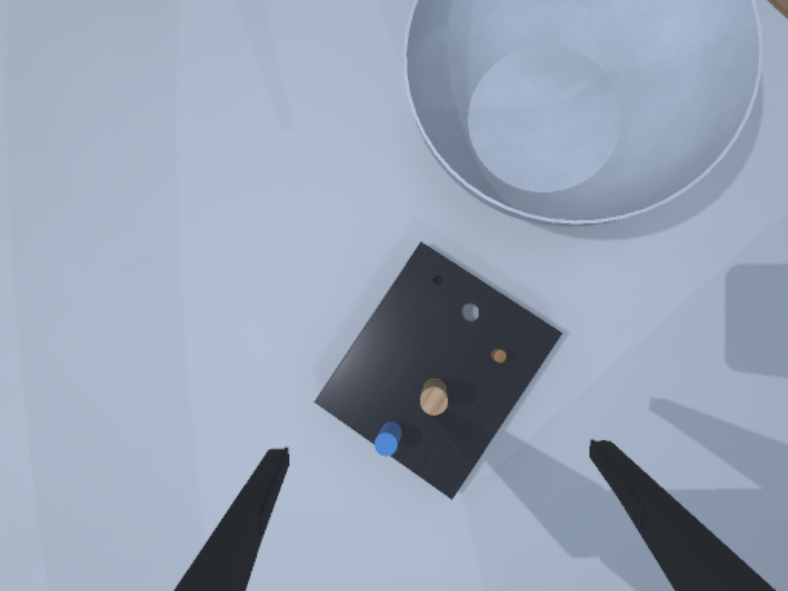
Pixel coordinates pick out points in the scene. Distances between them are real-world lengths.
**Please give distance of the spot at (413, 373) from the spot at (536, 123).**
approximately 6.0 inches

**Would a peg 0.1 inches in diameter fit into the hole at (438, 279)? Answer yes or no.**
yes

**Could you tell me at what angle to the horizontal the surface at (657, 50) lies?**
approximately 60°

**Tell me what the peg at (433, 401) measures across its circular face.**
approximately 0.5 inches

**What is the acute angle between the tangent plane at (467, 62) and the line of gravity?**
approximately 35°

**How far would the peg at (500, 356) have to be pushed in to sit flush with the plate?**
approximately 0.5 inches

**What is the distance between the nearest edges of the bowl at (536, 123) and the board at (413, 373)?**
approximately 1.5 inches

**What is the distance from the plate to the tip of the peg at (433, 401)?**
approximately 1.6 inches

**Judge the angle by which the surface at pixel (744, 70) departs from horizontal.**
approximately 83°

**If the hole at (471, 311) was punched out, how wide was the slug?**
approximately 0.4 inches

